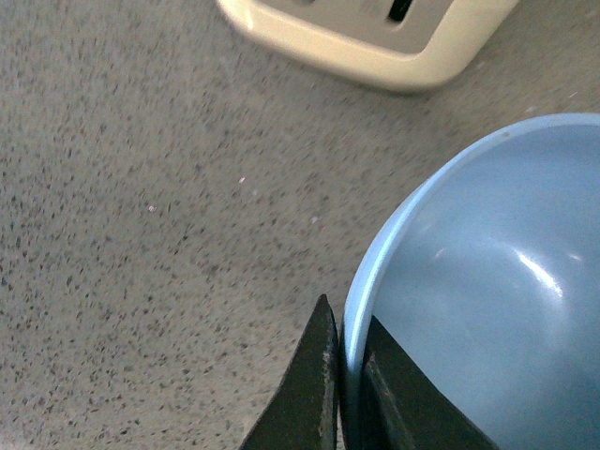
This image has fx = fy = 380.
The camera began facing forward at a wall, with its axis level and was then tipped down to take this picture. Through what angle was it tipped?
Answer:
71 deg
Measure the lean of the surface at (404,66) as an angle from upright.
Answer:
3 deg
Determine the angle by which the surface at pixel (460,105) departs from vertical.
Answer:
90 deg
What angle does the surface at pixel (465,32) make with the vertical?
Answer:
3 deg
